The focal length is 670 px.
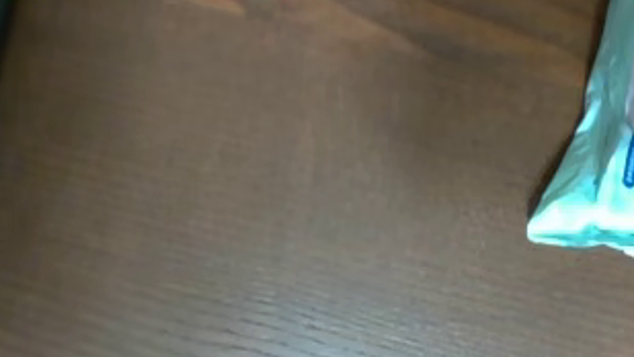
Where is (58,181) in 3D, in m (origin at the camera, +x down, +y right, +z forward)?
(0.002, -0.103, 0.292)

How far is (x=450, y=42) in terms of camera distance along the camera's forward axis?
10.47 inches

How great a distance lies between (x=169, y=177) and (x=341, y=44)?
8.8cm

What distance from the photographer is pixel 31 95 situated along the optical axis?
29.6 cm

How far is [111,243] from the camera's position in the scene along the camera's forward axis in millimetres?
287

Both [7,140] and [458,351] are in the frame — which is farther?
[7,140]

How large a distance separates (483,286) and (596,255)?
0.047 m

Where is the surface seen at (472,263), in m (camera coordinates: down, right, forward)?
(0.034, 0.063, 0.260)

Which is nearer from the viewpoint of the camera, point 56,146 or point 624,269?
point 624,269

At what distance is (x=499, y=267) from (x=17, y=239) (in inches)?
7.74

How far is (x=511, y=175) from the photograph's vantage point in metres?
0.259

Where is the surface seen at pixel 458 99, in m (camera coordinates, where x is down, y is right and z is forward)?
(-0.031, 0.057, 0.264)

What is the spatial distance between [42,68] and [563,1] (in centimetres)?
21.1

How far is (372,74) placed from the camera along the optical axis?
0.889ft

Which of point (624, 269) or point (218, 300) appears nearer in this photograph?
point (624, 269)

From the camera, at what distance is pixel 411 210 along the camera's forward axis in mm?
266

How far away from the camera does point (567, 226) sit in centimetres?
23.0

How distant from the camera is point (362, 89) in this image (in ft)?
0.891

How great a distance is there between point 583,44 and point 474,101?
0.049m

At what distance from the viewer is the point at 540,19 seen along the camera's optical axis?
10.23 inches

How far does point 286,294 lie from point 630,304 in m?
0.140
